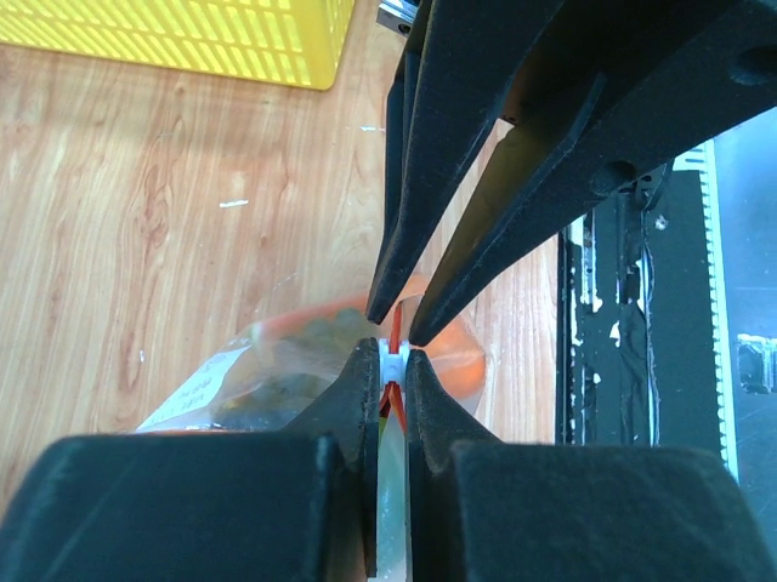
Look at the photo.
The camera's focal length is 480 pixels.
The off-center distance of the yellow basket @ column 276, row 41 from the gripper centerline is 102 millimetres left.
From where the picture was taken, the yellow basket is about 376 millimetres away.
